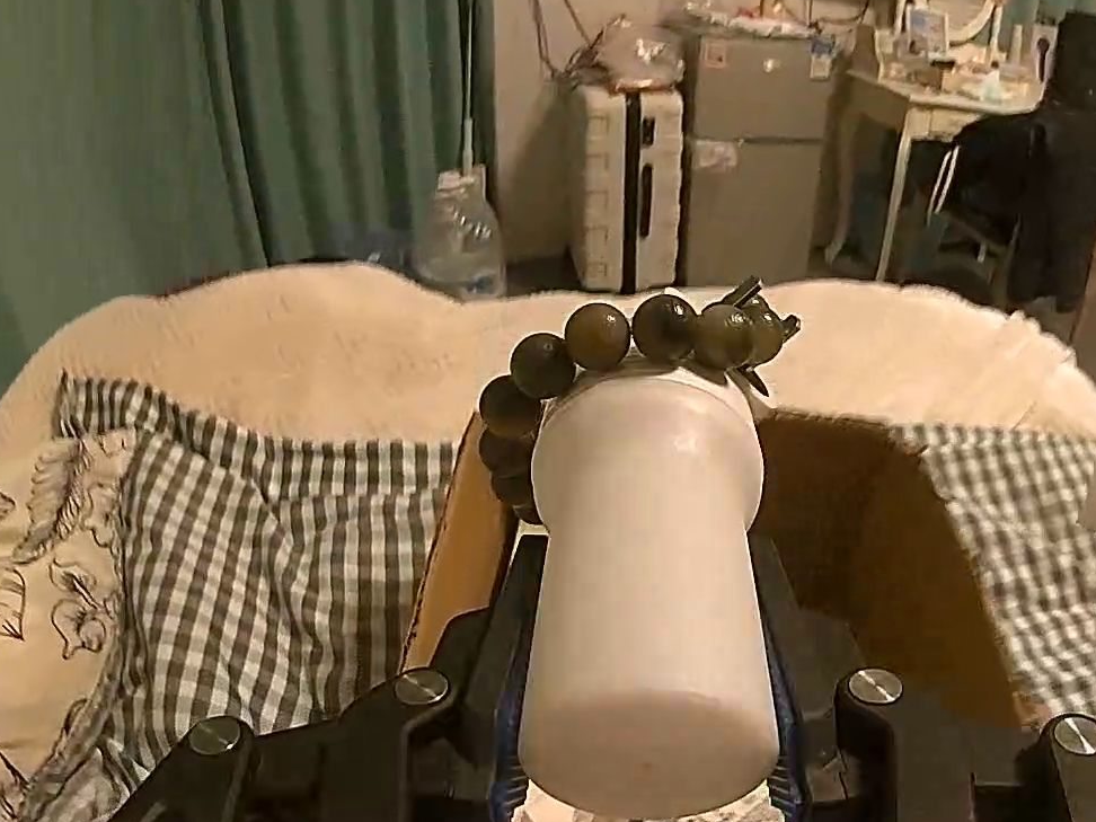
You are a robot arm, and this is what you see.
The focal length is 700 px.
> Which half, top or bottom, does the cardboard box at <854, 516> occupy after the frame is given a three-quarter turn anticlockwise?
bottom
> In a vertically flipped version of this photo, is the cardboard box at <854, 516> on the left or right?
right
